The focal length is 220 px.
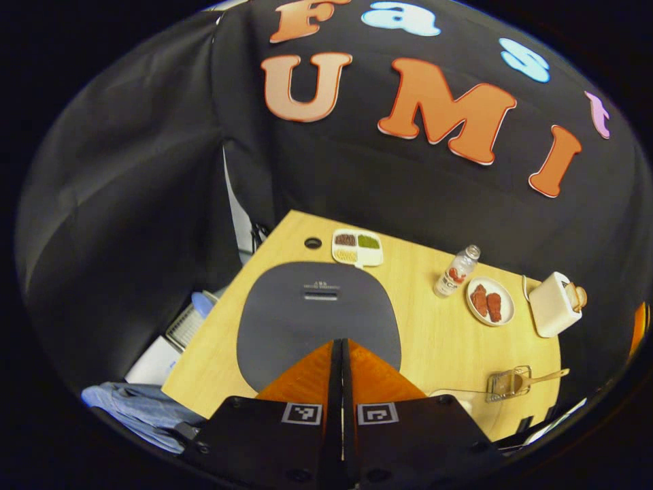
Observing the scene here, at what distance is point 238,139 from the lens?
799mm

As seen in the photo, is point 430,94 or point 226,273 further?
point 226,273

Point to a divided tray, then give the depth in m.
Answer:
[358,247], 0.683 m

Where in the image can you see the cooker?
[317, 320]

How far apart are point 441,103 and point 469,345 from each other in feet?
2.360

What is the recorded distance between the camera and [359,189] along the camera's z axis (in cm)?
73.3

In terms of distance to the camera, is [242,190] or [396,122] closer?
[396,122]

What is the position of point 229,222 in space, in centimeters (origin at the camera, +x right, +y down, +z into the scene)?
(-56.4, -14.6, 117.2)

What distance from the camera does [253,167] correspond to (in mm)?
927

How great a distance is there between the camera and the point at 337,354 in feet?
0.401

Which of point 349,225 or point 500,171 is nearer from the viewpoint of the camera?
point 500,171

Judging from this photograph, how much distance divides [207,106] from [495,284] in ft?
4.394

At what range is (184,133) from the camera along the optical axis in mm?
581

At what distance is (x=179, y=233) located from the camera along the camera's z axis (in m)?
0.787

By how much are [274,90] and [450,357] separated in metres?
1.056

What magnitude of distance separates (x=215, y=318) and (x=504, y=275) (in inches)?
38.51

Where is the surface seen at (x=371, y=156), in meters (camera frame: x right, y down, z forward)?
(0.138, -0.318, 0.628)

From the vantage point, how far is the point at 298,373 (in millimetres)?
100

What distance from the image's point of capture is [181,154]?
61.1 cm
